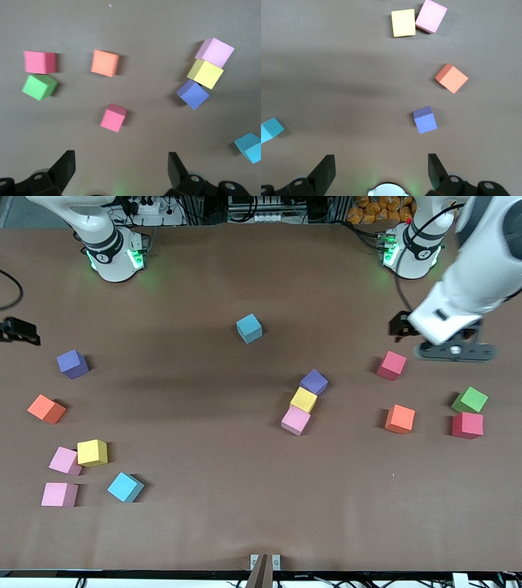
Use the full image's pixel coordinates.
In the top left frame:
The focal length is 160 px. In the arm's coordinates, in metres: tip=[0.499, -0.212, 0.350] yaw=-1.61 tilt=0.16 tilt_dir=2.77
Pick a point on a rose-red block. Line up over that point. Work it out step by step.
Rose-red block: at (113, 118)
Spot straight below the gripper: (134, 91)
Gap right in the picture ~ -0.062 m
Gap up in the picture ~ -0.069 m
Picture right, in the arm's axes = (cos(yaw), sin(yaw)) = (cos(-1.61), sin(-1.61)) = (-0.039, -0.999)
Picture up, in the arm's axes = (-sin(yaw), cos(yaw)) = (0.999, -0.039)
Move = gap right * picture right + gap up * picture up = -0.062 * (-0.039, -0.999) + (-0.069) * (0.999, -0.039) = (-0.067, 0.065) m
New position = tip + move = (0.499, -0.212) + (-0.067, 0.065) = (0.432, -0.147) m
Distance to move = sqrt((-0.067)**2 + 0.065**2) = 0.093 m
Lined up before moving (within 0.02 m)? 0.093 >= 0.02, so no
